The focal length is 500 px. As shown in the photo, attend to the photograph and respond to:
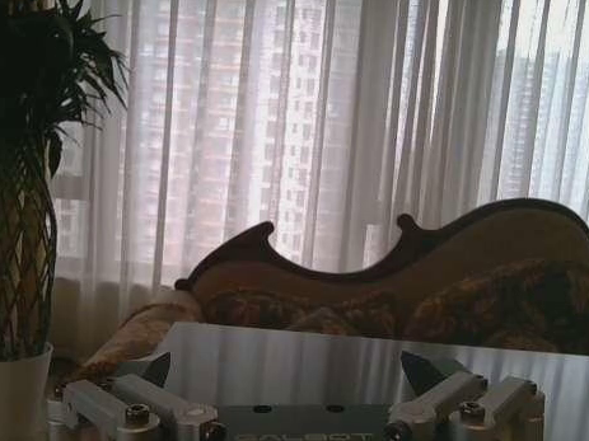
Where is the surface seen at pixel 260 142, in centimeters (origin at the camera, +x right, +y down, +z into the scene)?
(-17.7, -38.6, 252.1)

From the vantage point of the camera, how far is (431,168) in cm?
261.6

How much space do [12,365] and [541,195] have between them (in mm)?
2534

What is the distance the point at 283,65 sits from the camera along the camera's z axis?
251.7cm

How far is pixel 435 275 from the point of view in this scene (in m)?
1.967

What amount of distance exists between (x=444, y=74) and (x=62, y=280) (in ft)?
7.221

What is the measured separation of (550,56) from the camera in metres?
2.645

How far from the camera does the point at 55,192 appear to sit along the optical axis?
2.446 m

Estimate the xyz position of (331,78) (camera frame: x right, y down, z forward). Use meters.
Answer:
(0.176, -0.705, 2.541)

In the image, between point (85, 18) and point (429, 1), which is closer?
point (85, 18)

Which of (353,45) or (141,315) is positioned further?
(353,45)

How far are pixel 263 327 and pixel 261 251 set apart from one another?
385mm

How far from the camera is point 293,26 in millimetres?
2513

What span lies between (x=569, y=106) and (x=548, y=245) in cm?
105.1

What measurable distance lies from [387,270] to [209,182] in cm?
101.9

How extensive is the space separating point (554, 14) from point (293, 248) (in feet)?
5.751

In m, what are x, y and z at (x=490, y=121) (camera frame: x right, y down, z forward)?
(0.988, -0.502, 2.639)

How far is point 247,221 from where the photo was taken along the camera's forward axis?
2.492 metres

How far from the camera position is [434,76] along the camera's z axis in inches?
102.48

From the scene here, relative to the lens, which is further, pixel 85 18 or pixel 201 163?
pixel 201 163

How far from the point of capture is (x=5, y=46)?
160.9 centimetres
